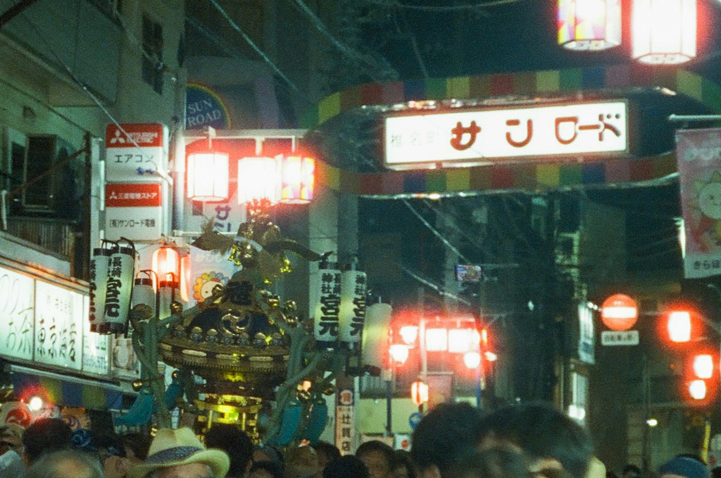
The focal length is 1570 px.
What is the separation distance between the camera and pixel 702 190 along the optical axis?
1793 centimetres

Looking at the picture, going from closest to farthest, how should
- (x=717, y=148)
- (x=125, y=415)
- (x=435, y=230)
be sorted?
(x=717, y=148) → (x=125, y=415) → (x=435, y=230)

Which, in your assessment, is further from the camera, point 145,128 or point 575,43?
point 145,128

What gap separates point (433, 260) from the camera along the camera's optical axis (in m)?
62.0

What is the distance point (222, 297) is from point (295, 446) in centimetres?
253

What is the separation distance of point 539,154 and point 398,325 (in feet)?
83.1

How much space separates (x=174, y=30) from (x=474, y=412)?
3109 centimetres

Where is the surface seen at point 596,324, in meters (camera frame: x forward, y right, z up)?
(65.70, 9.66, -3.53)

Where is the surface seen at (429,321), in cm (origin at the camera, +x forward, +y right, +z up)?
(4502, 194, -235)

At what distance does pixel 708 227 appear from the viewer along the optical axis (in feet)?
59.0

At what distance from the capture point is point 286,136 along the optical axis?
28812mm

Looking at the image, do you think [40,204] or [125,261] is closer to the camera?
[125,261]

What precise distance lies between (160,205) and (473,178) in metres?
6.81

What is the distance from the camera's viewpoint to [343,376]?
108 feet

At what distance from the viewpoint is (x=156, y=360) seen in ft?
66.7

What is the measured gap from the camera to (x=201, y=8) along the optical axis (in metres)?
43.1

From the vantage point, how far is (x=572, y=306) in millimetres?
57101

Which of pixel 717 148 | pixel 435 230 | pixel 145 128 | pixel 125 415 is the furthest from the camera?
pixel 435 230

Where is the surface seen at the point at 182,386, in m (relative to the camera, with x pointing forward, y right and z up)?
(20.51, -2.33, -1.93)

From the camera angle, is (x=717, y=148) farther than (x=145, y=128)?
No

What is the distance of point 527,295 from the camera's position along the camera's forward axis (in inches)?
2031

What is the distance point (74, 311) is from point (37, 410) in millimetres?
7024

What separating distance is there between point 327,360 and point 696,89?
20.1 feet
